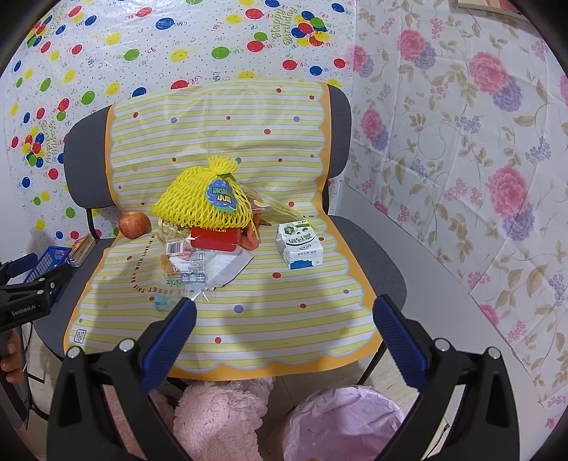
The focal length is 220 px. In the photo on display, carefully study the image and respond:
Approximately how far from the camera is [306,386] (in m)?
0.605

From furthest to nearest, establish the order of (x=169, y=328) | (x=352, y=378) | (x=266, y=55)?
(x=352, y=378), (x=266, y=55), (x=169, y=328)

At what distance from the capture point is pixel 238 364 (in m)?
0.272

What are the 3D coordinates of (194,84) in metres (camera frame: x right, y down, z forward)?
(-0.257, -0.446, 0.475)

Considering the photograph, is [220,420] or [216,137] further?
[216,137]

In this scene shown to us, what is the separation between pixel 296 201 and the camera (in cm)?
58.9

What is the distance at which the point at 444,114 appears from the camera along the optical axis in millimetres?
366

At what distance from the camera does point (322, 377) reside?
63.3cm

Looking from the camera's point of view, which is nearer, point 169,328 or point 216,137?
point 169,328

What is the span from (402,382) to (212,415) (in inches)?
27.50

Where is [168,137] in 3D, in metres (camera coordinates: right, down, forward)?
(-0.261, -0.232, 0.410)

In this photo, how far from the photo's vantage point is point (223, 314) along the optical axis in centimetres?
30.8

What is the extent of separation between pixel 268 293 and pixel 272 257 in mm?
91

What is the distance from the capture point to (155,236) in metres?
0.470

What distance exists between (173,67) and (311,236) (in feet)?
1.981

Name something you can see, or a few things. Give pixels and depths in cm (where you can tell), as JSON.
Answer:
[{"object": "clear plastic wrapper", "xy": [192, 264]}, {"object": "pink liner", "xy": [346, 422], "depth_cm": 36.9}, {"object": "white milk carton", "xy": [300, 245], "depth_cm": 40.5}, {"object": "red apple", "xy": [134, 224], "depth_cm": 45.0}, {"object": "yellow foam net", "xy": [202, 206]}, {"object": "red packet", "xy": [213, 239], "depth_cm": 34.2}]

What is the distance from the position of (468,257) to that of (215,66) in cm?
85.5

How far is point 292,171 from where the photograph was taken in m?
0.525
